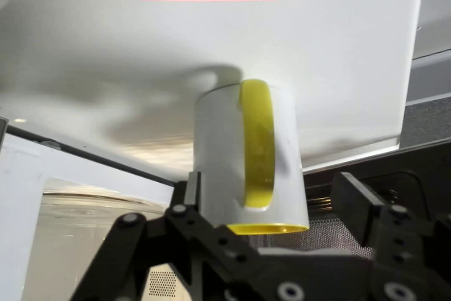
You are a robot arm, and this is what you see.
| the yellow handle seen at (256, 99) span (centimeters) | 7.8 |
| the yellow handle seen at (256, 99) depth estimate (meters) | 0.169 |
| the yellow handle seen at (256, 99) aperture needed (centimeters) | 1.7 |
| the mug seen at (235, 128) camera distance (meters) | 0.186 |
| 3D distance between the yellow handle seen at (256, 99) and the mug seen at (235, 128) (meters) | 0.025 |
